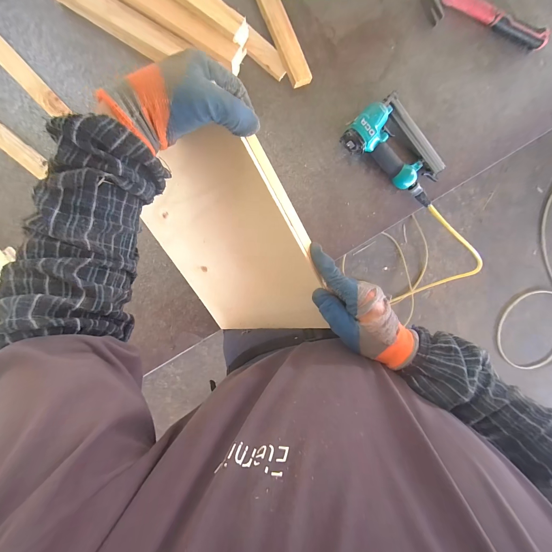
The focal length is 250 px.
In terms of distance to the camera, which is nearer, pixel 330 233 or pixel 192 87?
pixel 192 87

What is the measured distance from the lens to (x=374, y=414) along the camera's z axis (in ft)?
0.776

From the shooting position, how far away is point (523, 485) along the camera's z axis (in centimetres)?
20.4

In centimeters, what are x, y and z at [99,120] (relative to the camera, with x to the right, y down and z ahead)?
(-14.6, -12.8, 20.6)

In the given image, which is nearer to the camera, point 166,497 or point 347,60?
point 166,497

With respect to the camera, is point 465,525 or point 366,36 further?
point 366,36

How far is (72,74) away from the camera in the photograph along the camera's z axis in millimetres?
497

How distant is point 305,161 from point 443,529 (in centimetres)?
59.1

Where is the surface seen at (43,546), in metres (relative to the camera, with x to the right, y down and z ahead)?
(-0.121, 0.141, 0.130)

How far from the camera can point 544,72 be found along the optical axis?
2.076ft

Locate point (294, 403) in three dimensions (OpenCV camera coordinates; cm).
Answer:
(1.7, 12.3, 24.1)

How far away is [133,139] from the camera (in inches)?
8.67

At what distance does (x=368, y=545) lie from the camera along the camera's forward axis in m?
0.149

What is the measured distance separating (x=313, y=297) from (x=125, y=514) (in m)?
0.263

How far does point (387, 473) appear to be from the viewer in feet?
0.621

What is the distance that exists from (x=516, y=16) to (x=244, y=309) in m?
0.954

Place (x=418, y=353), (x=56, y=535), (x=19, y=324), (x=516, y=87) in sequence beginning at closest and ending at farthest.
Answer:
1. (x=56, y=535)
2. (x=19, y=324)
3. (x=418, y=353)
4. (x=516, y=87)

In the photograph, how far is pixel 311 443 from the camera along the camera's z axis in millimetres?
202

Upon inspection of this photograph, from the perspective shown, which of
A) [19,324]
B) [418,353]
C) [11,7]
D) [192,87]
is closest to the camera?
[19,324]

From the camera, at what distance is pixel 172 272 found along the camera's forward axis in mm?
555

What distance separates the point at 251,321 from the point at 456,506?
371 millimetres

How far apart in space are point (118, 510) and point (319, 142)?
64.7cm

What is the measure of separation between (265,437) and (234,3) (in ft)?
2.580
